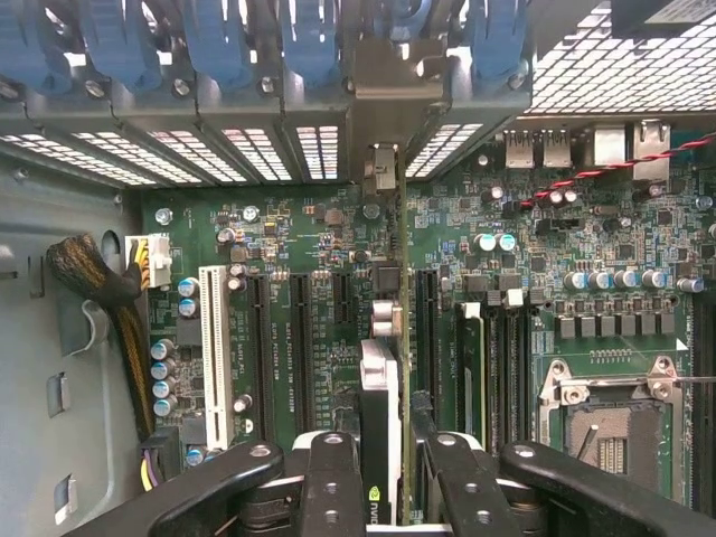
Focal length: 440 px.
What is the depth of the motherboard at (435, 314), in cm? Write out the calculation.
Actual span: about 27.8 cm
Opposite edges: (148, 299), (694, 328)
Apparent span = sqrt((694 - 148)^2 + (328 - 299)^2) = 547 px
Depth = focal length * actual span / apparent span = 440 * 27.8 / 547 = 22.4 cm
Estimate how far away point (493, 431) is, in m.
0.221
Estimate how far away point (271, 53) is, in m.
0.103
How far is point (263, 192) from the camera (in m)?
0.214
